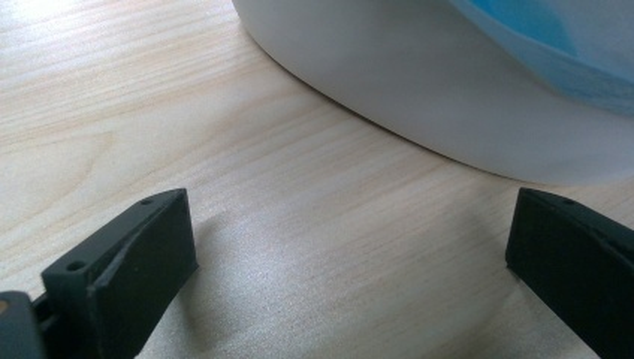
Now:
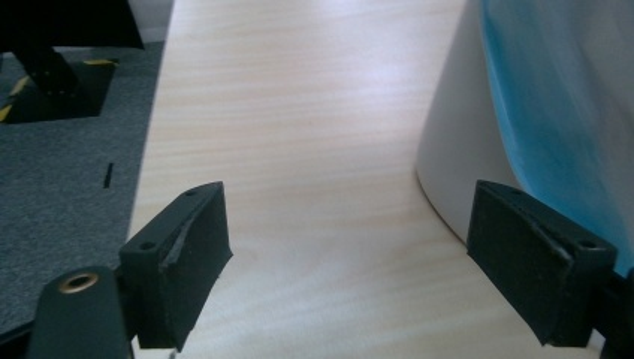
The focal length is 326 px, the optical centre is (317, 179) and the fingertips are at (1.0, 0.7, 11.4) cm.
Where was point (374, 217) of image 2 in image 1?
[182, 87]
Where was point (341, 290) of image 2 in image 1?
[133, 196]
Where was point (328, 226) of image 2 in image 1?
[109, 116]
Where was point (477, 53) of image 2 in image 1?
out of view
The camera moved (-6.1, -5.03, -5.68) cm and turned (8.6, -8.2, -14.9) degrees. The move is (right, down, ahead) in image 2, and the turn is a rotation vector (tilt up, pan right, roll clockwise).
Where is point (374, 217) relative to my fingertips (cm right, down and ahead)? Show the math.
Match in image 1: (182, 87)
Lens distortion: small
With the camera's turn undone = (182, 87) rotated by (-8.6, 8.2, 14.9) degrees = (257, 117)
Parallax in x = 257 − 374 = -117 px
Pixels from centre = 257 − 317 = -60 px
Depth = (focal length × move right − pixels from centre × move ahead) ÷ parallax = (326 × (-6.1) − (-60) × (-5.68)) ÷ (-117) = (-1988.6 − 340.8) ÷ (-117) = -2329.4 ÷ (-117) = 19.9 cm
Right of the camera = (x − centre x) × depth ÷ focal length = (374 − 317) × 19.9 ÷ 326 = 3.5 cm
Down from the camera = (y − centre y) × depth ÷ focal length = (217 − 179) × 19.9 ÷ 326 = 2.3 cm
Offset = (right, down, depth) − fingertips = (3.5, 2.3, 19.9) − (1.0, 0.7, 11.4) = (2.5, 1.6, 8.5) cm
If I closed now, would that point be between the fingertips? no
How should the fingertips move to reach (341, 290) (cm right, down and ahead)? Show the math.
Match in image 1: (133, 196)
Lens distortion: small
With the camera's turn undone = (133, 196) rotated by (-8.6, 8.2, 14.9) degrees = (184, 203)
Parallax in x = 184 − 341 = -157 px
Pixels from centre = 184 − 317 = -133 px
Depth = (focal length × move right − pixels from centre × move ahead) ÷ parallax = (326 × (-6.1) − (-133) × (-5.68)) ÷ (-157) = (-1988.6 − 755.44) ÷ (-157) = -2744.04 ÷ (-157) = 17.5 cm
Right of the camera = (x − centre x) × depth ÷ focal length = (341 − 317) × 17.5 ÷ 326 = 1.3 cm
Down from the camera = (y − centre y) × depth ÷ focal length = (290 − 179) × 17.5 ÷ 326 = 6.0 cm
Offset = (right, down, depth) − fingertips = (1.3, 6.0, 17.5) − (1.0, 0.7, 11.4) = (0.3, 5.3, 6.1) cm
If I closed now, would that point be between the fingertips? no
